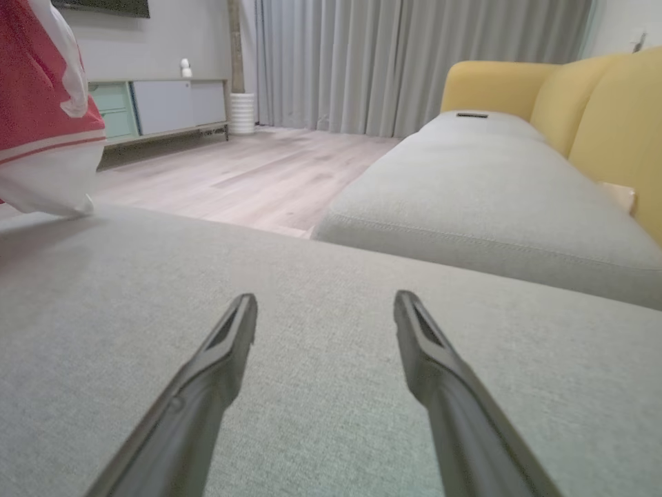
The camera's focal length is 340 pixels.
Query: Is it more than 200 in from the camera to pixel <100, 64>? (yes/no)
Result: no
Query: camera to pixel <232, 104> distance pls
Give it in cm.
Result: 324.1
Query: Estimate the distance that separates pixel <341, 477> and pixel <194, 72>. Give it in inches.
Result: 141.0
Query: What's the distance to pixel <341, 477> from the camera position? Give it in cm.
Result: 14.1
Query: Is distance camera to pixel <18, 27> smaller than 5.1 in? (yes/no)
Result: no
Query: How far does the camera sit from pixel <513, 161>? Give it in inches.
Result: 34.5
